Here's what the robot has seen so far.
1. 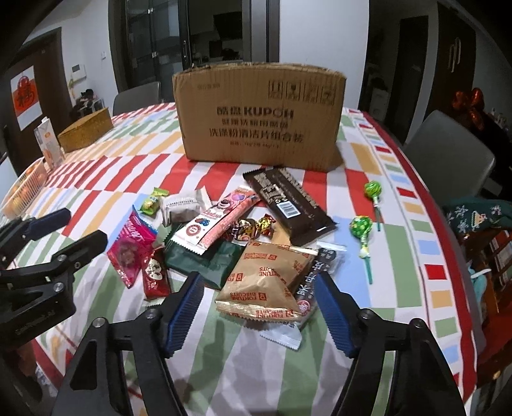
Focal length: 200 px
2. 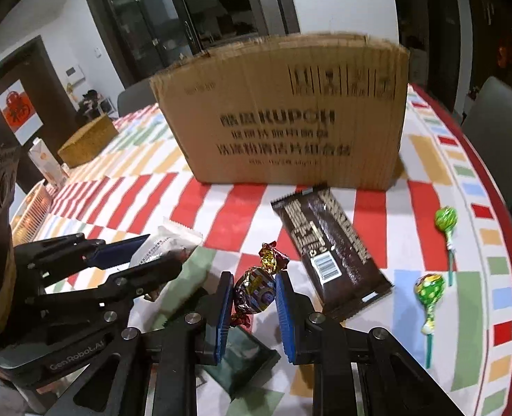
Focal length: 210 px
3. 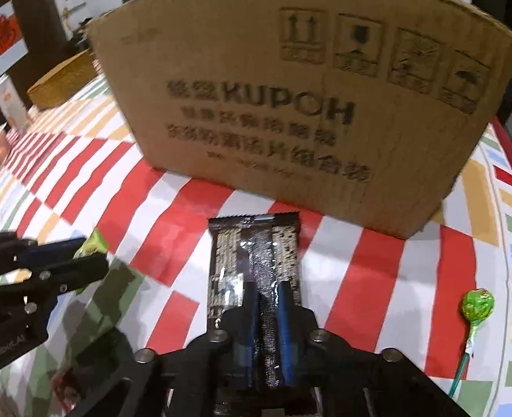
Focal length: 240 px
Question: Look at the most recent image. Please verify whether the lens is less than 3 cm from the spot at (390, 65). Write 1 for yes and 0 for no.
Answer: 0

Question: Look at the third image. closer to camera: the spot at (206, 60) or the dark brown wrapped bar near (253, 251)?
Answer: the spot at (206, 60)

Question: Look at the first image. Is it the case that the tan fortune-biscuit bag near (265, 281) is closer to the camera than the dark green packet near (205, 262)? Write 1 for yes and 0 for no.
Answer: 1

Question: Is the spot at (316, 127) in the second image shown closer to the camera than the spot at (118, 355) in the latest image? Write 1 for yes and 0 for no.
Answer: 0

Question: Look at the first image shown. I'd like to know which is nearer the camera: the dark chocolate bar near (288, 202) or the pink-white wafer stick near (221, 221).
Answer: the pink-white wafer stick

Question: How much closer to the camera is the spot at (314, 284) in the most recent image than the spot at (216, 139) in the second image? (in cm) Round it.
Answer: 7 cm

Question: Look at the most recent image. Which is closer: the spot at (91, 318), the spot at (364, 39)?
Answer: the spot at (364, 39)

